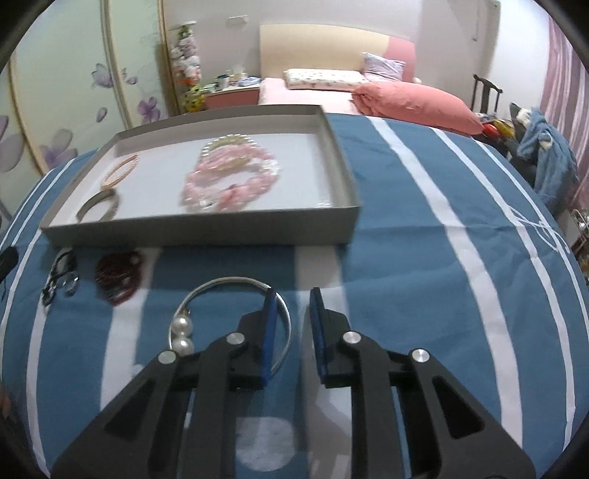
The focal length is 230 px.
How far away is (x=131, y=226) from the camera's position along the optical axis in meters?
0.128

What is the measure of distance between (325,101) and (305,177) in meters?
1.315

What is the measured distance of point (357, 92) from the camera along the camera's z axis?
116.7cm

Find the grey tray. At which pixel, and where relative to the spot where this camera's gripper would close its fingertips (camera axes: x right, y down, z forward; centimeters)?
(199,234), offset (-6.2, -4.0, 0.9)

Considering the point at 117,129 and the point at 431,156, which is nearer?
the point at 431,156

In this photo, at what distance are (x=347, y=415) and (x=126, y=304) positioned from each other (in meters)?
0.154

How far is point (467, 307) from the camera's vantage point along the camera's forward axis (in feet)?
0.392

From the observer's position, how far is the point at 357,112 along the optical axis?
44.14 inches

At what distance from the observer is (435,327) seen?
11.4cm

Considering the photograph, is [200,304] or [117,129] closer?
[200,304]

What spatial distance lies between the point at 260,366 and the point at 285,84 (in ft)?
6.293

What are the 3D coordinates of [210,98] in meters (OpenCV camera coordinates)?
(-0.693, -1.176, 1.518)

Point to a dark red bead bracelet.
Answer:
(118, 275)

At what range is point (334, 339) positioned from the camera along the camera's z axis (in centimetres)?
7.9

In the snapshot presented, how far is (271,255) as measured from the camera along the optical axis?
0.149 meters

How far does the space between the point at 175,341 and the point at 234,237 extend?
0.075 metres

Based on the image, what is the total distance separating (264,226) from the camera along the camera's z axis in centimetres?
13.4

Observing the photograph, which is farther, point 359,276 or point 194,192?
point 194,192

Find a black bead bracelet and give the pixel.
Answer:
[50, 287]

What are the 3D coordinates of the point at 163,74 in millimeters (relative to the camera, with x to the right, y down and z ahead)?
(-1164, -1484, 1355)
